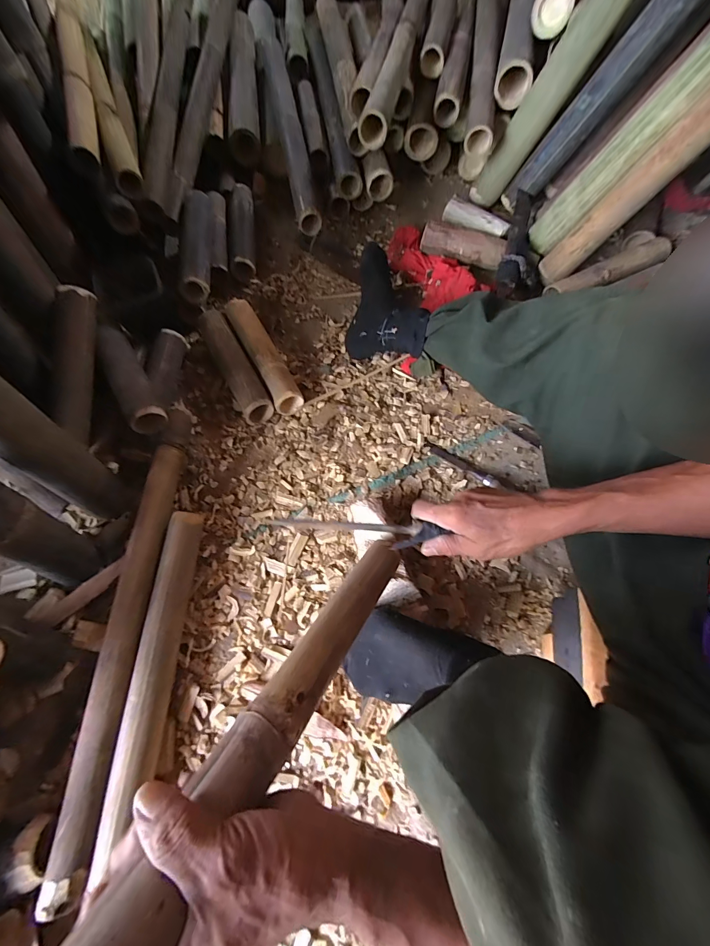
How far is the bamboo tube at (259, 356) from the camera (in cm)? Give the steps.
Opposite edges: (234, 299), (295, 413)
True size ≈ 25.7 cm
Apparent size = sqrt((295 - 234)^2 + (413 - 299)^2) = 129 px
Focal length ≈ 350 px
Distance from the camera = focal length * true size / apparent size = 350 * 25.7 / 129 = 69.7 cm
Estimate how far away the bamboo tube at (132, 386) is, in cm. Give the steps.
Opposite edges: (99, 324), (154, 433)
True size ≈ 21.4 cm
Apparent size = sqrt((154 - 99)^2 + (433 - 324)^2) = 122 px
Distance from the camera = focal length * true size / apparent size = 350 * 21.4 / 122 = 61.4 cm
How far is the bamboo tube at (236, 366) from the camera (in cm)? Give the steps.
Opposite edges: (205, 311), (263, 423)
True size ≈ 24.8 cm
Apparent size = sqrt((263 - 205)^2 + (423 - 311)^2) = 126 px
Distance from the camera = focal length * true size / apparent size = 350 * 24.8 / 126 = 68.9 cm
